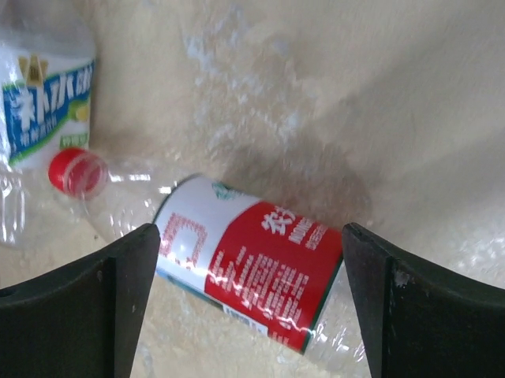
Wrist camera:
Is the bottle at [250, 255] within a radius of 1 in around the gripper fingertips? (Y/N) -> Y
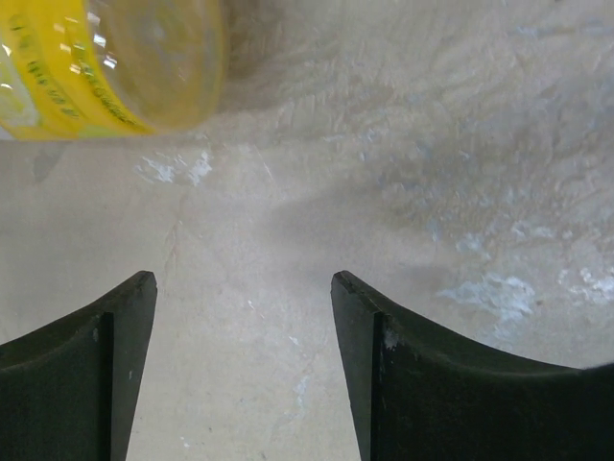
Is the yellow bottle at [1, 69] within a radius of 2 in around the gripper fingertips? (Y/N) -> N
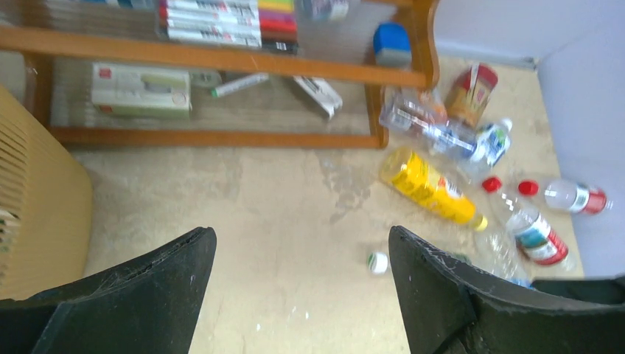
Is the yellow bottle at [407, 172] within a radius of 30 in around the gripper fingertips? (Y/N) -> Y
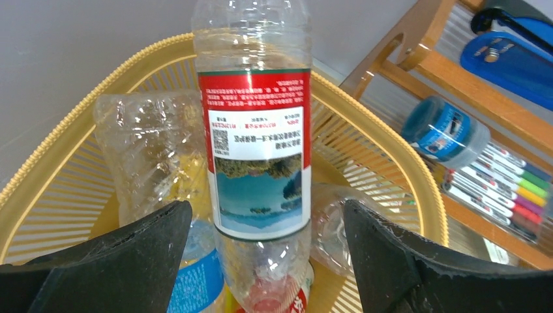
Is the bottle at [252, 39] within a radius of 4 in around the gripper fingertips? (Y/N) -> Y
